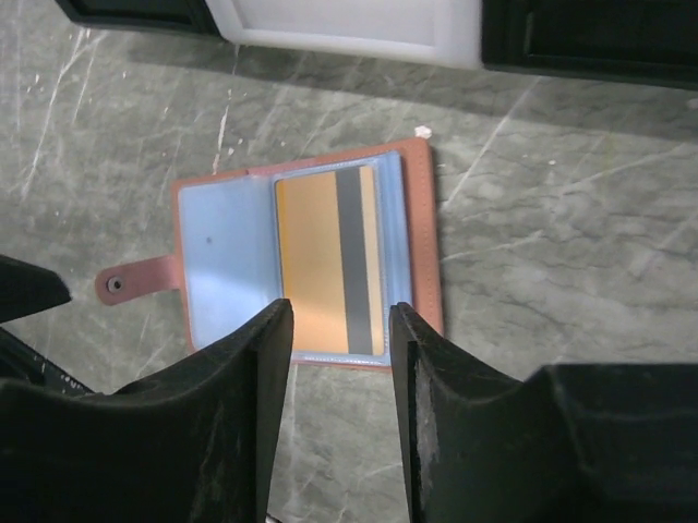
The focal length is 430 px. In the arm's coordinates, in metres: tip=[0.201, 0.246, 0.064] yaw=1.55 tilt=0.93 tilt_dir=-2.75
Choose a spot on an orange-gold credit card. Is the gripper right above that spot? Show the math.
Orange-gold credit card: pixel (325, 209)
Spot straight below the gripper: (398, 291)
Gap right in the picture ≈ -0.037 m
Gap up in the picture ≈ 0.036 m
Picture right, in the arm's axes = (cos(yaw), sin(yaw)) = (cos(1.55), sin(1.55)) = (0.021, 1.000)
Picture up, in the arm's axes = (-sin(yaw), cos(yaw)) = (-1.000, 0.021)
Move = gap right * picture right + gap up * picture up = -0.037 * (0.021, 1.000) + 0.036 * (-1.000, 0.021) = (-0.037, -0.036) m
Goal = tip + move = (0.201, 0.246) + (-0.037, -0.036) = (0.164, 0.210) m
Distance to move = sqrt((-0.037)^2 + (-0.036)^2) = 0.052 m
Lined up (within 0.02 m)? 0.052 >= 0.02, so no
